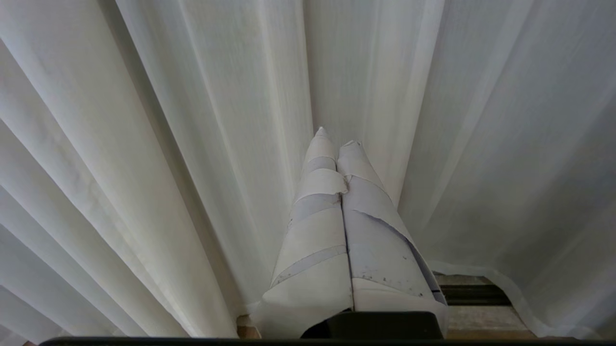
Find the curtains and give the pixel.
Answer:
(192,143)

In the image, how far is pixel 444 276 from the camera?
93.3cm

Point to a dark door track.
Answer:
(474, 294)
